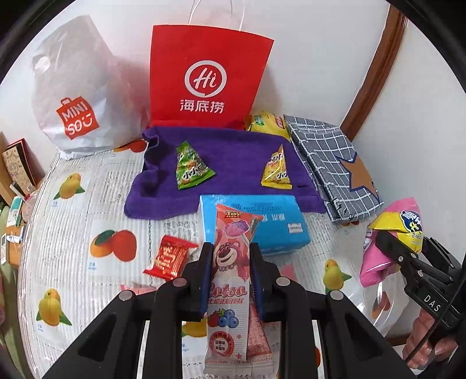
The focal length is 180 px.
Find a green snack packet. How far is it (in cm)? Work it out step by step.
Location: (193, 171)
Opposite edges: (176, 178), (200, 157)
Size in pixels = √((200 - 176)² + (178 - 157)²) = 32 px
Real size ≈ 5.6 cm
Distance from the camera = focal length · real size / size in pixels = 180 · 5.6 / 32 = 31.5 cm
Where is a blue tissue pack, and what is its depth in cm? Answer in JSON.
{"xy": [282, 231], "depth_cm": 23.7}
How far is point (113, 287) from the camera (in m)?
0.190
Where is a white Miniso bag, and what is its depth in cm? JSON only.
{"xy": [93, 107], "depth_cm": 22.6}
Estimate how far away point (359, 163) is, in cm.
45.4
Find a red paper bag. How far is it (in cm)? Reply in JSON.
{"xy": [206, 71], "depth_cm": 27.8}
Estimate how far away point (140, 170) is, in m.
0.319
